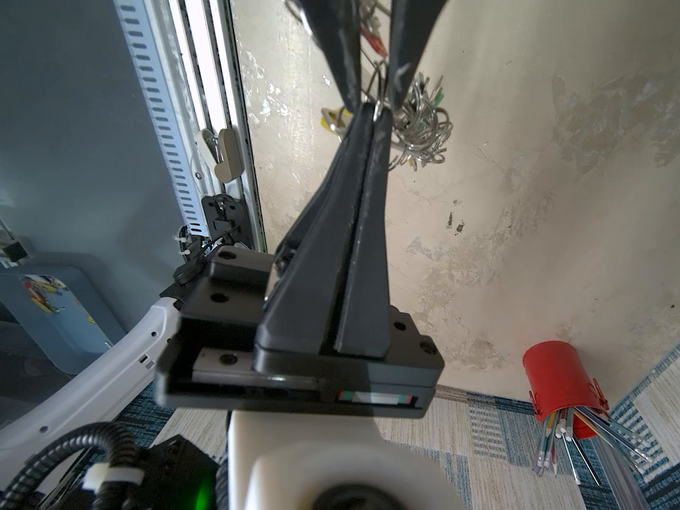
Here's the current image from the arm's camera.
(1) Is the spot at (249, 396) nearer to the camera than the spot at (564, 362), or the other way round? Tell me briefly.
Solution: The spot at (249, 396) is in front.
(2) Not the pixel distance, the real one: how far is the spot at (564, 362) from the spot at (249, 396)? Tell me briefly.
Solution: Close to 53.3 centimetres.
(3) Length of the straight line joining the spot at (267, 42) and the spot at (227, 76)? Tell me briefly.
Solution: Estimated: 6.7 centimetres.
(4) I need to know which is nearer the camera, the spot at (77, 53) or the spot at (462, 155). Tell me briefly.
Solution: The closer one is the spot at (462, 155).
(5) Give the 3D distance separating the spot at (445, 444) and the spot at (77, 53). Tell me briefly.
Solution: The distance is about 83.3 centimetres.
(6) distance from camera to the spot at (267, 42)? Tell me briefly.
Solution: Its depth is about 35.0 centimetres.
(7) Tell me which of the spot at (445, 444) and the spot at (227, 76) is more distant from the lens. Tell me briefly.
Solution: The spot at (445, 444) lies farther out.
